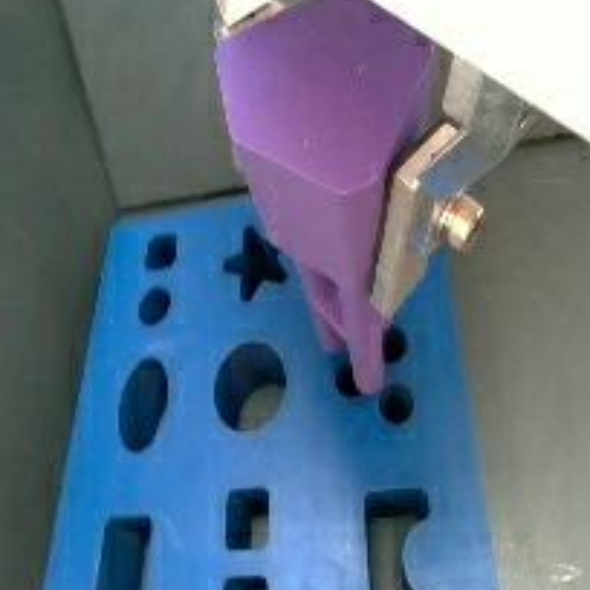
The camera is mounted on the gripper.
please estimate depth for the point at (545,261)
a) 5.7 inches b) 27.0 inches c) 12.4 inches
c
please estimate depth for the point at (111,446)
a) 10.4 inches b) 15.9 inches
a
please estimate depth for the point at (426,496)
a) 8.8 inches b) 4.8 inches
a
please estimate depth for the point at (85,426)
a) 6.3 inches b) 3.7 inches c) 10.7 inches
c
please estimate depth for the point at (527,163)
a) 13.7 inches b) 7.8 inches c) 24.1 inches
a
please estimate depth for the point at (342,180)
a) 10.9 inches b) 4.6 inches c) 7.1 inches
b
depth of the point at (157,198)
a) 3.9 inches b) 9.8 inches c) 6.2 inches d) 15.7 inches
d
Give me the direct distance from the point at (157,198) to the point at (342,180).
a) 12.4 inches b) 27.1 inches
a
